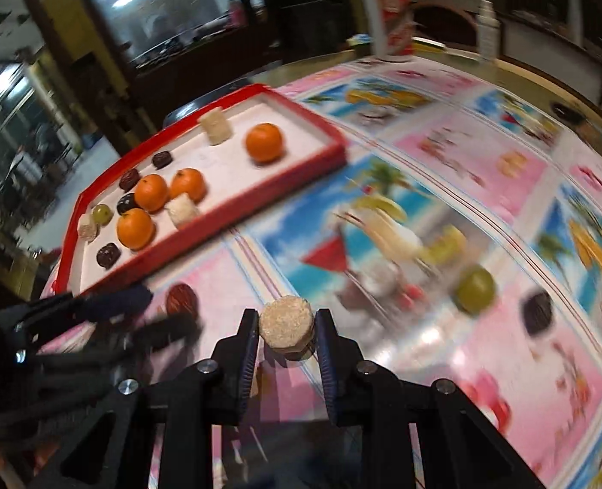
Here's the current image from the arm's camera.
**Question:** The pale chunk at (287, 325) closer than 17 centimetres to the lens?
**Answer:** Yes

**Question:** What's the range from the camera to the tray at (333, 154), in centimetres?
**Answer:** About 18.8 centimetres from the camera.

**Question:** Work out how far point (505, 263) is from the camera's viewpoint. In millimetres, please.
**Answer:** It's about 133 millimetres away.

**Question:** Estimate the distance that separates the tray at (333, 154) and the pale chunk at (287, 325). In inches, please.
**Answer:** Looks like 5.2 inches.

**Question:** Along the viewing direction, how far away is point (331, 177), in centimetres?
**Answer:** It's roughly 20.7 centimetres from the lens.

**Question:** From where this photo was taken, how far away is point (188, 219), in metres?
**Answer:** Roughly 0.185 metres from the viewpoint.

